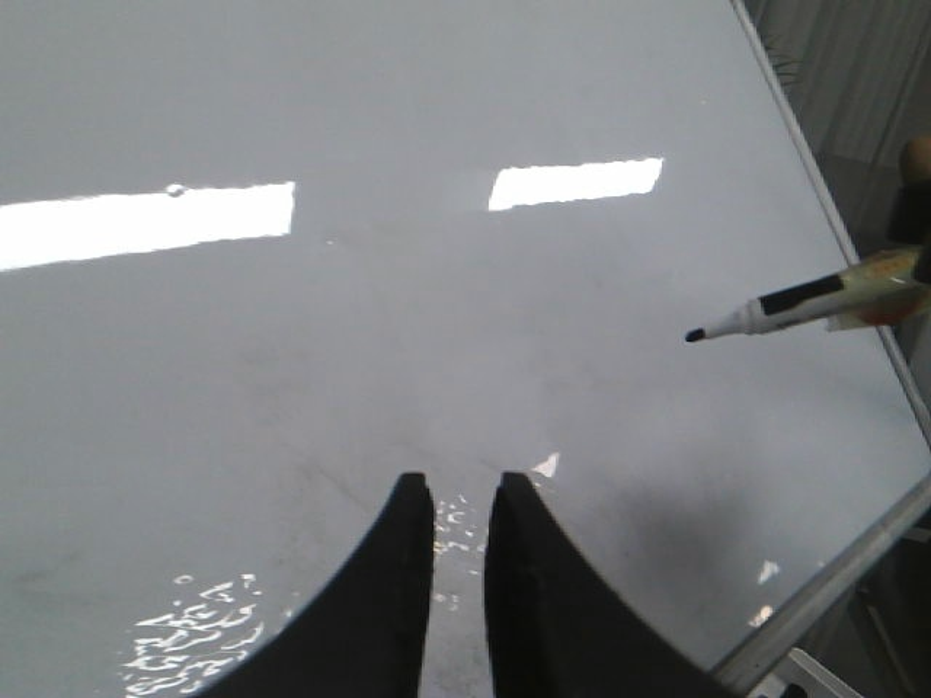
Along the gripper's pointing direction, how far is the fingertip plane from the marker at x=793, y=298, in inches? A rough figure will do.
6
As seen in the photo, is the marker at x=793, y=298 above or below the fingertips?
above
